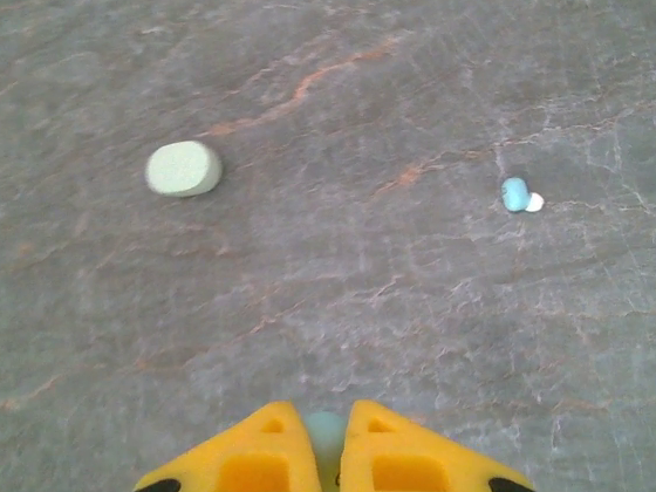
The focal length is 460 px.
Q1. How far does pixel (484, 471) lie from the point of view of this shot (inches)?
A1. Somewhere near 2.5 in.

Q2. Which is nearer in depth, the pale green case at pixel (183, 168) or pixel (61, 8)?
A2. The nearer one is the pale green case at pixel (183, 168).

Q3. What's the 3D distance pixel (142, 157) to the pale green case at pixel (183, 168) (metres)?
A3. Estimated: 0.072 m.

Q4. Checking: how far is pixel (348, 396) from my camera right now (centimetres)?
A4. Estimated at 32.3 cm.

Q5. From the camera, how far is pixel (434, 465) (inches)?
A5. Maybe 2.7 in.

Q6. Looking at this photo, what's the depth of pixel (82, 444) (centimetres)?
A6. Roughly 39.9 cm from the viewpoint.

